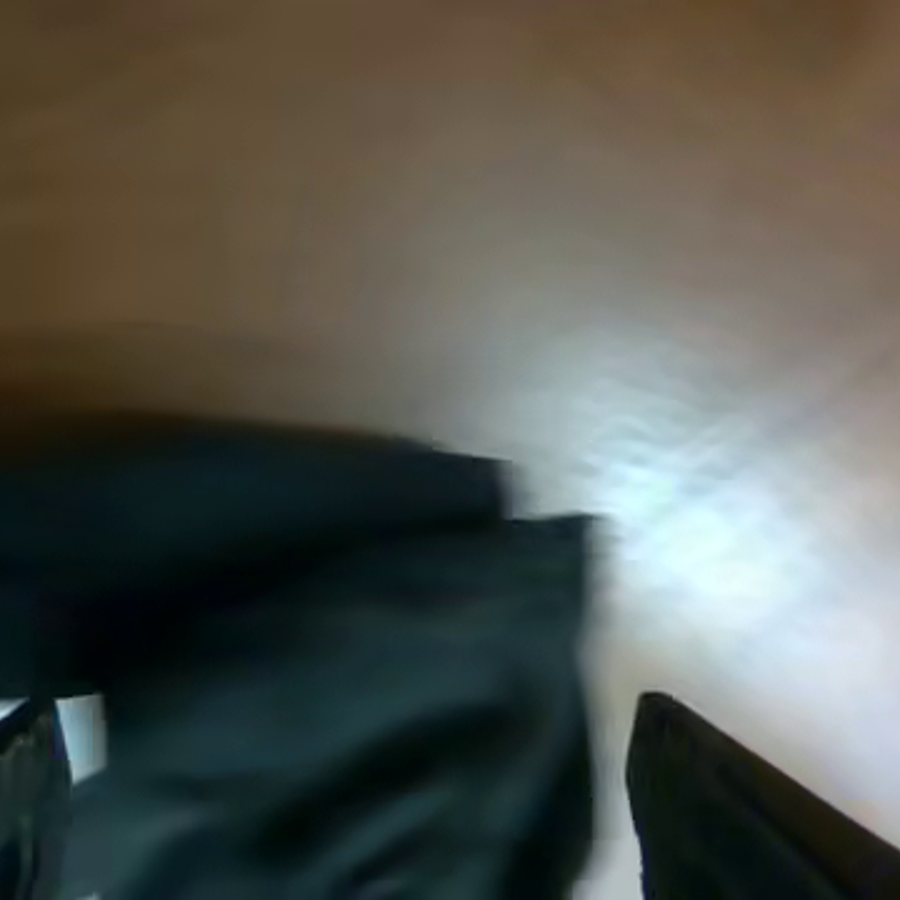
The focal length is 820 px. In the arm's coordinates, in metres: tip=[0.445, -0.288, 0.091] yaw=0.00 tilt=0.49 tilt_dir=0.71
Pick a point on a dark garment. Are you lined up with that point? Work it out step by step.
Dark garment: at (283, 583)
Where the gripper would land: (195, 548)
Offset right in the image ≈ 0.020 m
Offset up in the image ≈ -0.010 m
Image right, in the arm's axes = (cos(yaw), sin(yaw)) = (cos(0.00), sin(0.00)) = (1.000, 0.000)
Image up, in the arm's axes = (-sin(yaw), cos(yaw)) = (0.000, 1.000)
Move = offset right · image right + offset up · image up = 0.020 · (1.000, 0.000) + (-0.010) · (0.000, 1.000) = (0.020, -0.010) m
Goal = tip + move = (0.445, -0.288) + (0.020, -0.010) = (0.465, -0.298) m
Distance to move = √(0.020² + (-0.010)²) = 0.022 m
Lined up (within 0.02 m)? 0.022 ≥ 0.02, so no
